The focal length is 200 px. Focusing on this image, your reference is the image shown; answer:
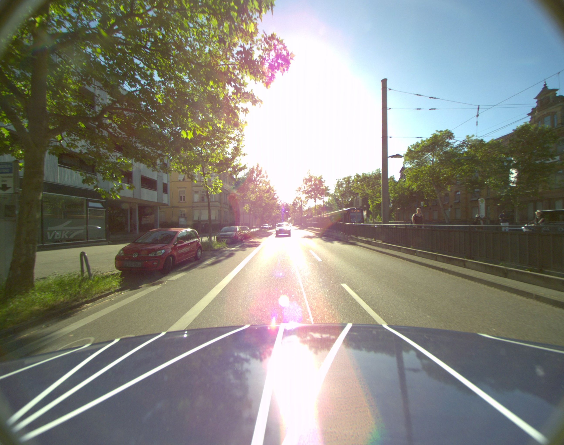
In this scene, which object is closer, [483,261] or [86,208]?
[483,261]

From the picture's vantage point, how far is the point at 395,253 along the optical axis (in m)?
8.70

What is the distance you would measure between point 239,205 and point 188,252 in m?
53.1

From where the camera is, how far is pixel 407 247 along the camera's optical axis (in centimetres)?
812

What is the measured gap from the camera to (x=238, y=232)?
17266 mm

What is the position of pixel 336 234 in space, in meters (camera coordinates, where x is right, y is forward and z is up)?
(5.06, 18.73, -0.93)

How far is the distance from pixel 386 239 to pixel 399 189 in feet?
141

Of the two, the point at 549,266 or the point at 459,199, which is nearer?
the point at 549,266

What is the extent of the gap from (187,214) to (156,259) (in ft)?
120

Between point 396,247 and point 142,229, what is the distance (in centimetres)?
3467

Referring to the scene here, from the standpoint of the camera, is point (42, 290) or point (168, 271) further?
point (168, 271)

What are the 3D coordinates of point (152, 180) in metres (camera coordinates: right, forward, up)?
(-17.06, 25.84, 5.75)

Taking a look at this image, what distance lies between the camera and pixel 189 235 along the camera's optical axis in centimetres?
872

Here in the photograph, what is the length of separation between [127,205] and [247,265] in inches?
1054

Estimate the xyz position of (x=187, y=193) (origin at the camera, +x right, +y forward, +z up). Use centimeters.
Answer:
(-1917, 3977, 638)

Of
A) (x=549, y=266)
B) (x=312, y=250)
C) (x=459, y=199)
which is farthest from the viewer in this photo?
(x=459, y=199)

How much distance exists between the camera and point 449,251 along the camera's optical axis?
6.03 meters

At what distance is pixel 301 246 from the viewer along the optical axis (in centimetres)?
1359

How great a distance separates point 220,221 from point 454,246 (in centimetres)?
3986

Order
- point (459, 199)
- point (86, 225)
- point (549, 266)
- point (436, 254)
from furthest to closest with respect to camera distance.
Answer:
point (459, 199) > point (86, 225) > point (436, 254) > point (549, 266)

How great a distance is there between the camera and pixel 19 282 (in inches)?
143

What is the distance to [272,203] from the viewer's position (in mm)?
46479

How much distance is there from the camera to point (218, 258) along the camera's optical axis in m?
10.4
